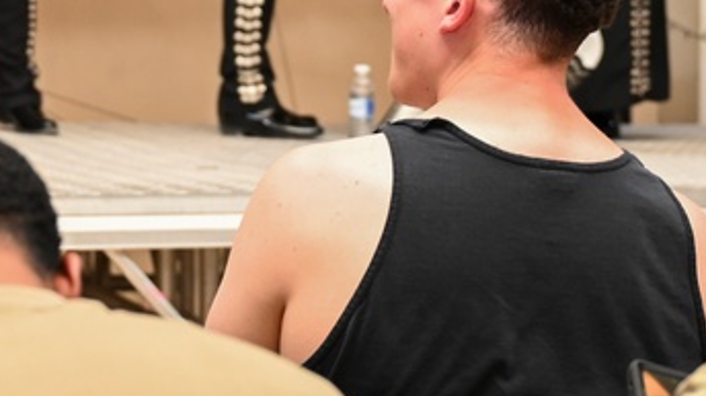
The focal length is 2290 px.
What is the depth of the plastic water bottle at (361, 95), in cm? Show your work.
Endpoints: (361, 62), (361, 135)
True size: about 22.7 cm
Apparent size = 135 - 62 = 73 px
Depth = focal length * true size / apparent size = 2290 * 22.7 / 73 = 712.1 cm
